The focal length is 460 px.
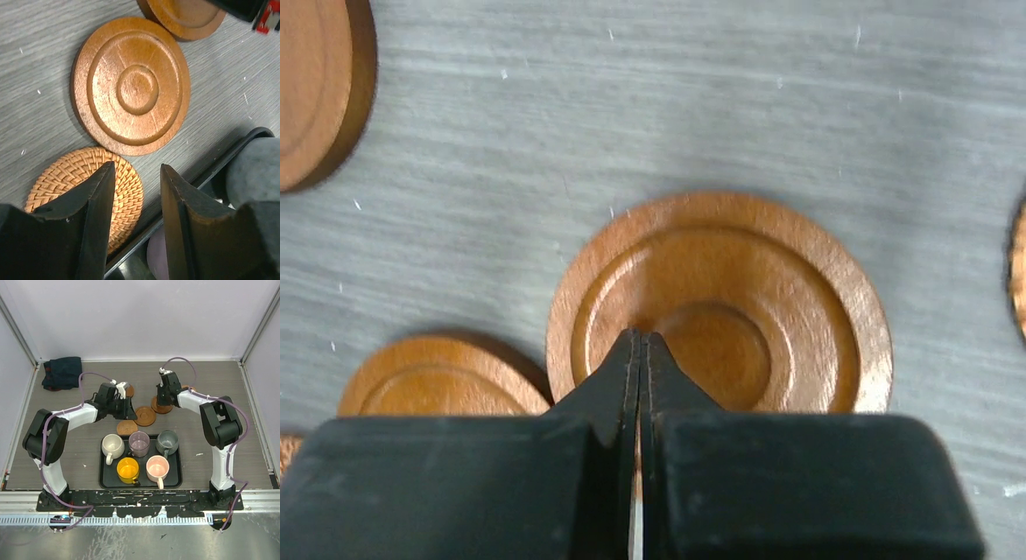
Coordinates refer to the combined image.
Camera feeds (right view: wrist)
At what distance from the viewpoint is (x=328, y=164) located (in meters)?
0.170

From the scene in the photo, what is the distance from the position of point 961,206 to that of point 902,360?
1.92 inches

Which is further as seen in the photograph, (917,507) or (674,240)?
(674,240)

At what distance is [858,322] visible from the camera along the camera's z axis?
132 mm

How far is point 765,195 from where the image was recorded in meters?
0.142

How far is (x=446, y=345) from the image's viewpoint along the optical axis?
0.167 metres

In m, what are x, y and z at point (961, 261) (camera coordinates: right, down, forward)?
(0.092, -0.007, 0.133)

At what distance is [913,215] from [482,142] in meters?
0.143

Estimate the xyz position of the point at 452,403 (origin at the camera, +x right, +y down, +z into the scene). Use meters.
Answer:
(-0.074, 0.045, 0.173)

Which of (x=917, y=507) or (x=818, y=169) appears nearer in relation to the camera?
(x=917, y=507)

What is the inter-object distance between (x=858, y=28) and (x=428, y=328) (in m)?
0.180

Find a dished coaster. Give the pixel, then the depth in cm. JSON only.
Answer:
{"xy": [747, 309], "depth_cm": 14.0}

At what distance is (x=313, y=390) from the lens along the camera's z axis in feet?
0.659

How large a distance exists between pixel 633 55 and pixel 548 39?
0.030 m

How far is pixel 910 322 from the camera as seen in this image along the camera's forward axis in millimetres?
139

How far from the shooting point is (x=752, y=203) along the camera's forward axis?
0.134 m

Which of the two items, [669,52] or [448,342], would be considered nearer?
[669,52]

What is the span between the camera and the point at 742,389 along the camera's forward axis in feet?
0.478
